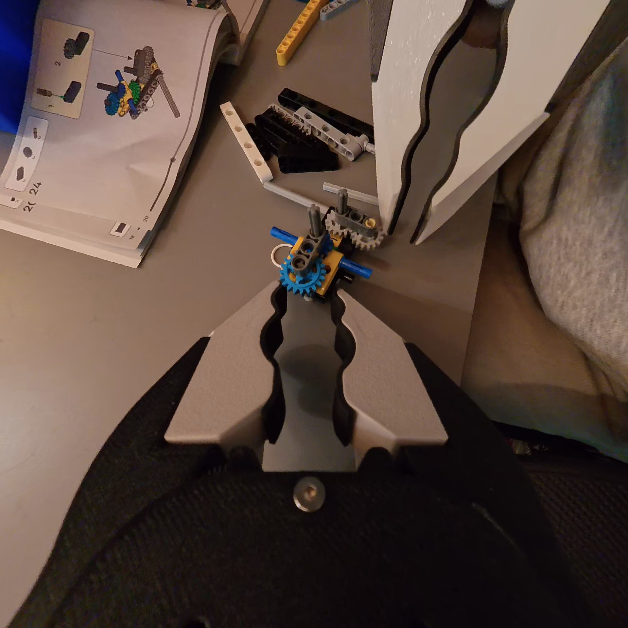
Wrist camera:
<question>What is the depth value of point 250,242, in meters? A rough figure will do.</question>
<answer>0.17 m</answer>
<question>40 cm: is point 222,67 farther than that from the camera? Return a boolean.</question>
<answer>False</answer>
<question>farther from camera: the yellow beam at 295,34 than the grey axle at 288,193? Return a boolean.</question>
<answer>True</answer>
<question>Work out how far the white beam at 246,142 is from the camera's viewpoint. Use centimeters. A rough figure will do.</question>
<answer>18 cm</answer>
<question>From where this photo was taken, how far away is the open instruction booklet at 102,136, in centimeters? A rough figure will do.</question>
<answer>18 cm</answer>
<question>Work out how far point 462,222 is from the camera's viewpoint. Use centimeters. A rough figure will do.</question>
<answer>16 cm</answer>
